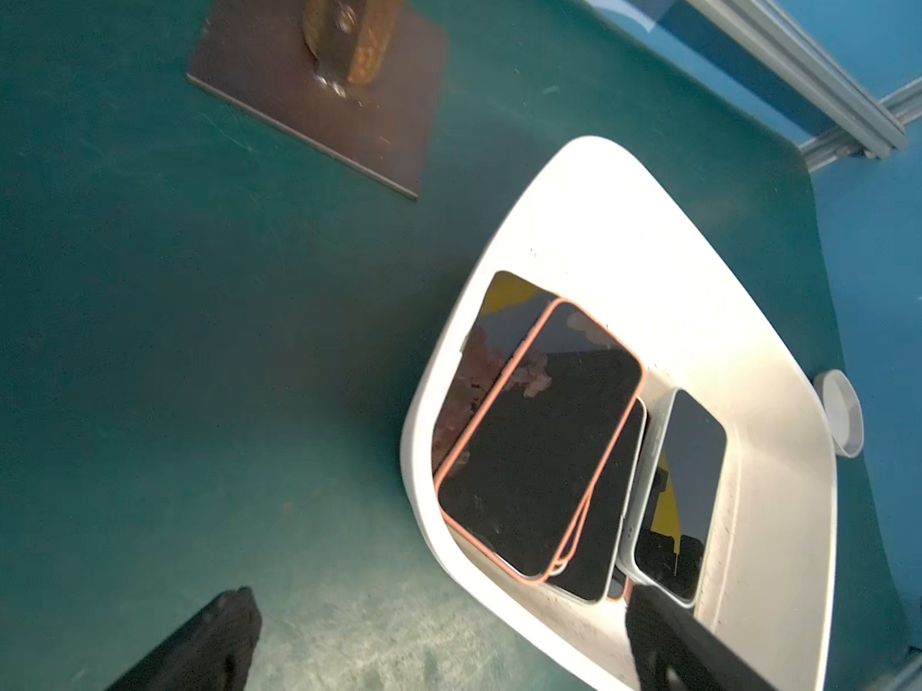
(1) The phone at (517,472) on the left side of the tool?
a: No b: Yes
Solution: a
(2) remaining fingertip advance to the phone at (517,472)?
a: 43.3 centimeters b: 21.3 centimeters c: 10.4 centimeters
Solution: c
